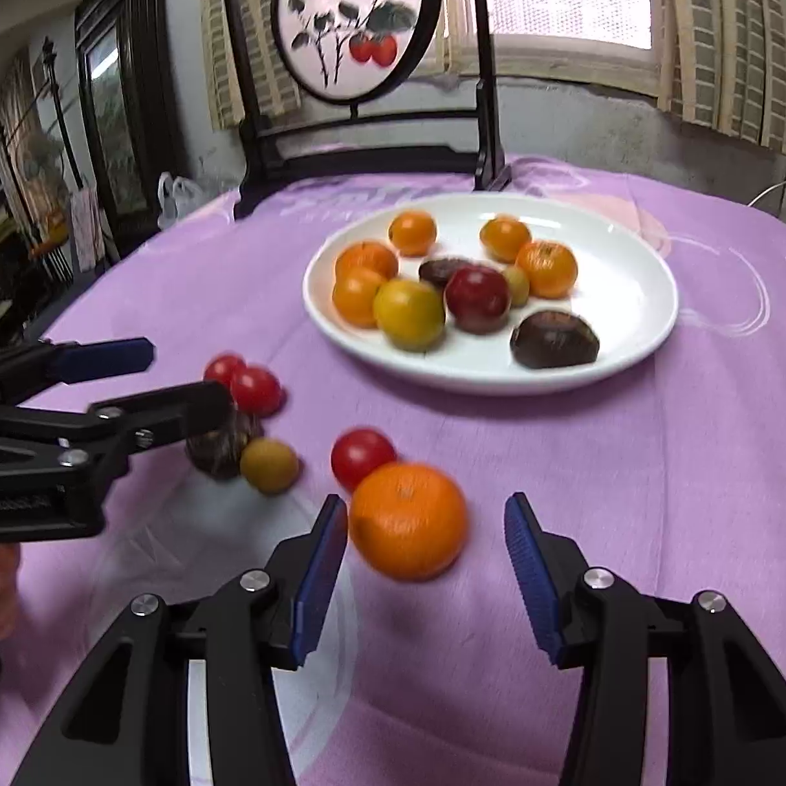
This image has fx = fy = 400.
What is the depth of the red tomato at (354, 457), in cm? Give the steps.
Real size ≈ 2.7 cm
Opposite edges: (333, 472), (385, 436)
Size in pixels = √((385 - 333)² + (472 - 436)²) = 63 px
Depth = focal length · real size / size in pixels = 400 · 2.7 / 63 = 17.1 cm
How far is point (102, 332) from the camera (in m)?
0.304
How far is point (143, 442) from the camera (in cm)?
9.4
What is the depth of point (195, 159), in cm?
119.4
